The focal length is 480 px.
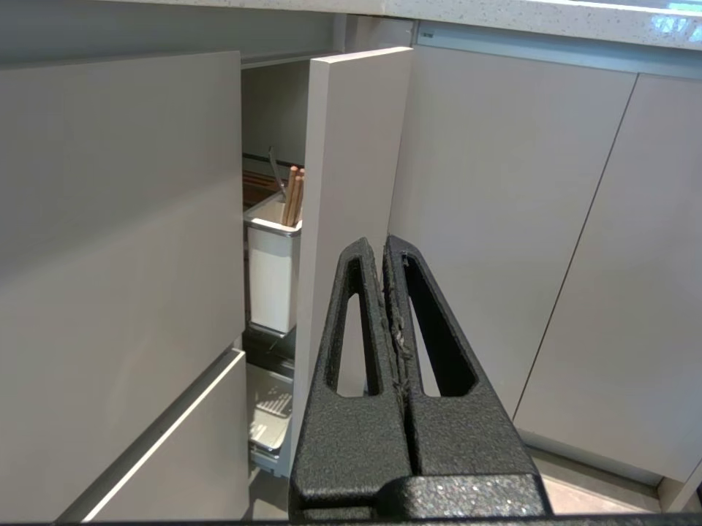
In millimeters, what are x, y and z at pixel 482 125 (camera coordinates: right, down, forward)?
(201, -212, 741)

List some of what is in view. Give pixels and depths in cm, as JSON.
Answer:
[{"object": "white caddy", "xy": [272, 277], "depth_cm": 60.1}, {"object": "panel", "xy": [345, 183], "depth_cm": 53.6}]

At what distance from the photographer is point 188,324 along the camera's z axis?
0.472 meters

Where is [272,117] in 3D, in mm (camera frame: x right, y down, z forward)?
(-128, -234, 774)

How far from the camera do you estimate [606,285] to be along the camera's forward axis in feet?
2.560

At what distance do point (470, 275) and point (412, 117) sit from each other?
0.294 metres

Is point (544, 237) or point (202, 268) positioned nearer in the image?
point (202, 268)

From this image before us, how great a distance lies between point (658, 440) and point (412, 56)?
799 mm

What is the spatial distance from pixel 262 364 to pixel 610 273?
2.068 ft

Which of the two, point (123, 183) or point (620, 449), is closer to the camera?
point (123, 183)

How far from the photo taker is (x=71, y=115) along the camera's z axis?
11.35 inches

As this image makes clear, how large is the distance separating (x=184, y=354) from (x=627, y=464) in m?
0.910

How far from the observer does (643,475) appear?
0.951m

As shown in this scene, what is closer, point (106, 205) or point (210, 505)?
point (106, 205)

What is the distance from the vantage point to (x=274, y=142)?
79.1cm

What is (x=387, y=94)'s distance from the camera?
1.989ft

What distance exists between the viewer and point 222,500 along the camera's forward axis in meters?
0.682

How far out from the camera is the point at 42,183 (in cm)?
28.1
